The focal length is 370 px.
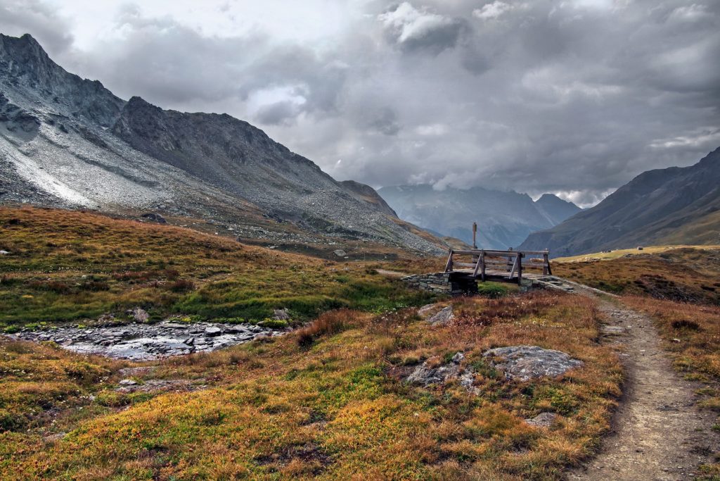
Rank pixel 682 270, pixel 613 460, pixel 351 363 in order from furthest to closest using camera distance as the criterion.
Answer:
pixel 682 270, pixel 351 363, pixel 613 460

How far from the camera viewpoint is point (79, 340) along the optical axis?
22.3 m

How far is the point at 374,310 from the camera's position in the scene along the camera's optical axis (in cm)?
2997

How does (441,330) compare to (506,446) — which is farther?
(441,330)

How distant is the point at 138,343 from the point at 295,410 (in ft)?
48.6

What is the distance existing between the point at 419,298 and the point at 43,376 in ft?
82.4

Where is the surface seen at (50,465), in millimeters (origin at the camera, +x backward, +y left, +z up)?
(-9711, 8023, -5842)

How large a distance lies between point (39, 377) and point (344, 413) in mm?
12290

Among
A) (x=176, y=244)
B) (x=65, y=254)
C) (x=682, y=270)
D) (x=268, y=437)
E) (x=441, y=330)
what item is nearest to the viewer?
(x=268, y=437)

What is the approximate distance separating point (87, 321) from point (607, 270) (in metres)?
58.0

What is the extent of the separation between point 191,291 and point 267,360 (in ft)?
50.4

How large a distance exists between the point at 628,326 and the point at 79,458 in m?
24.6

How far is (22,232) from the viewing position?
42.3m

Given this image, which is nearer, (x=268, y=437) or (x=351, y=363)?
(x=268, y=437)

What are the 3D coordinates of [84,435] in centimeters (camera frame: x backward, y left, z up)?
(-1094, 807, -570)

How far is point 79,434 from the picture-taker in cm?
1110

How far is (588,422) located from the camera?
10414 millimetres

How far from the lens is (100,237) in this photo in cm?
4606

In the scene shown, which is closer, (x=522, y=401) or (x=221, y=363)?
(x=522, y=401)

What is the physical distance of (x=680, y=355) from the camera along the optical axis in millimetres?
15039

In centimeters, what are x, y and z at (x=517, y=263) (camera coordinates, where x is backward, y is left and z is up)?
(-3008, -1264, -187)

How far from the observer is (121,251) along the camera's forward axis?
136 ft

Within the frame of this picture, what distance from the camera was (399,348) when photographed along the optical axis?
17.8 metres
